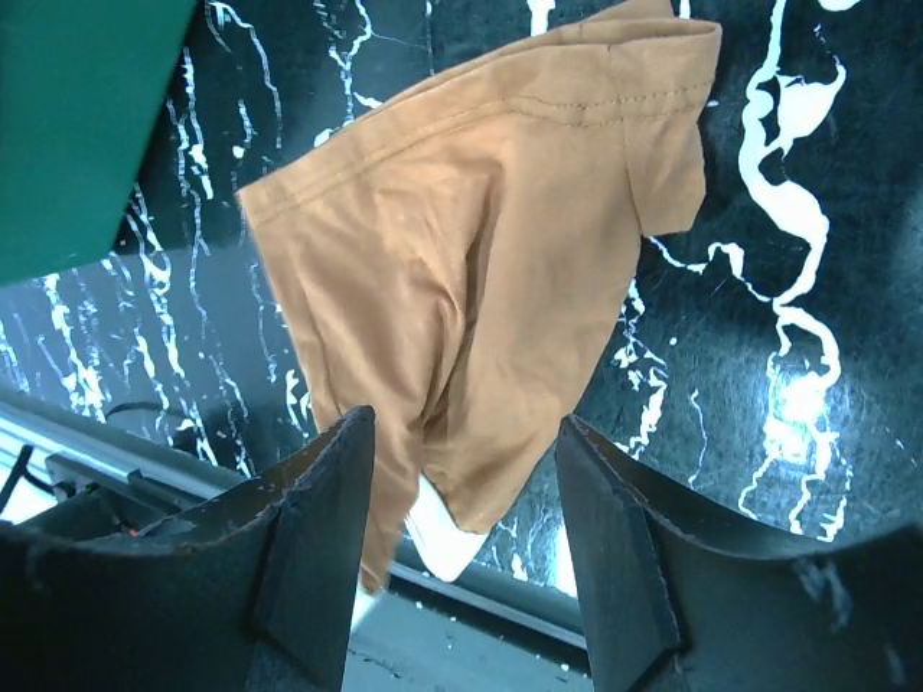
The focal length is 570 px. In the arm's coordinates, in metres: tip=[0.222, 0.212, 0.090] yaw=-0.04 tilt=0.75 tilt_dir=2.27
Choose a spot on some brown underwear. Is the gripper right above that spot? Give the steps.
Brown underwear: pixel (450, 245)
Where the gripper would land: (564, 349)
Gap right in the picture ~ -0.041 m
Gap up in the picture ~ 0.035 m
Picture right, in the arm's axes = (cos(yaw), sin(yaw)) = (cos(-0.04), sin(-0.04)) = (0.999, -0.040)
Picture up, in the arm's axes = (-sin(yaw), cos(yaw)) = (0.040, 0.999)
Move = gap right * picture right + gap up * picture up = -0.041 * (0.999, -0.040) + 0.035 * (0.040, 0.999) = (-0.040, 0.037) m
Target = tip + move = (0.222, 0.212) + (-0.040, 0.037) = (0.182, 0.249) m
Length of the move = sqrt((-0.040)**2 + 0.037**2) = 0.054 m
Lined up (within 0.02 m)? 0.054 >= 0.02, so no
